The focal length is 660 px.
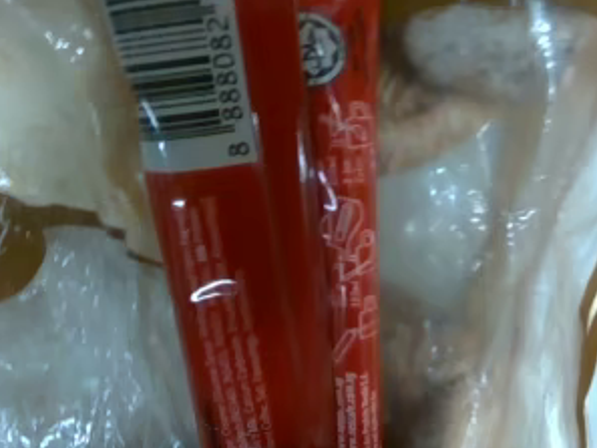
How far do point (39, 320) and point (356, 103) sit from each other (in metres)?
0.061

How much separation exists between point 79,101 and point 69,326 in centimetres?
3.6

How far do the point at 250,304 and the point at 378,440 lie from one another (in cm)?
2.5

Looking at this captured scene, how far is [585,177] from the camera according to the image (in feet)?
0.303

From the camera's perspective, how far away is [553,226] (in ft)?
0.306

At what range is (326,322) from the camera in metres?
0.079

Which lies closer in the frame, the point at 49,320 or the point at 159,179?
the point at 159,179

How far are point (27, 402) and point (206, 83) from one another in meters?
0.063

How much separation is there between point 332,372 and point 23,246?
51mm

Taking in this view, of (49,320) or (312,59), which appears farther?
(49,320)

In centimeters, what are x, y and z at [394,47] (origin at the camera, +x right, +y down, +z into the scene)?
(1.2, -2.1, 8.1)

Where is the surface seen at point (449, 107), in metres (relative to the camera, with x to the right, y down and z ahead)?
(0.019, -0.015, 0.084)

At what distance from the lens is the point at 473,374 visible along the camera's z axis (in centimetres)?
9.4

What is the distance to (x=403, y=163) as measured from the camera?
85 mm

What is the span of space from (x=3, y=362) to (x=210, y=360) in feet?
0.135

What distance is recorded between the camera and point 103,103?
0.275ft

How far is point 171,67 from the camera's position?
0.073 meters

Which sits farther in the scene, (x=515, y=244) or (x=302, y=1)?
(x=515, y=244)

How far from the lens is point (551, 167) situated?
0.090 metres

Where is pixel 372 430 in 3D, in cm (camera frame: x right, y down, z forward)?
(1.0, 2.7, 8.2)

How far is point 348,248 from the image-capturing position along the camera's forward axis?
0.078 meters
